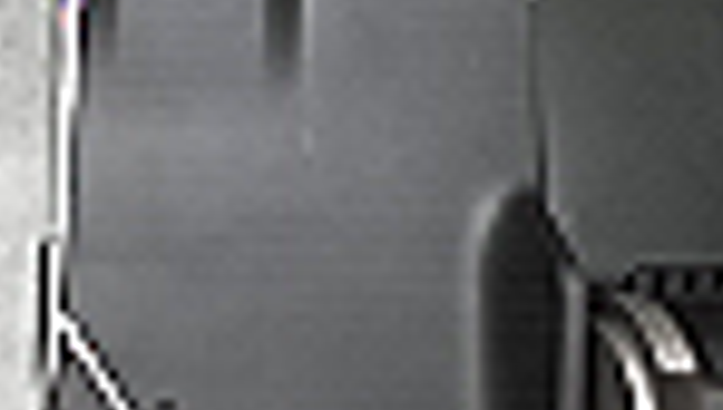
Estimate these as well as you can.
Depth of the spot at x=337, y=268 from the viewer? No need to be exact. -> 17 inches
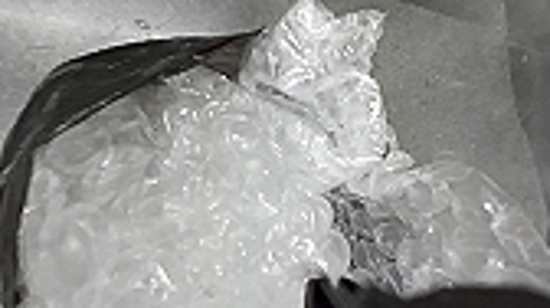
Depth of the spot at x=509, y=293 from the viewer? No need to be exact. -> 3 inches
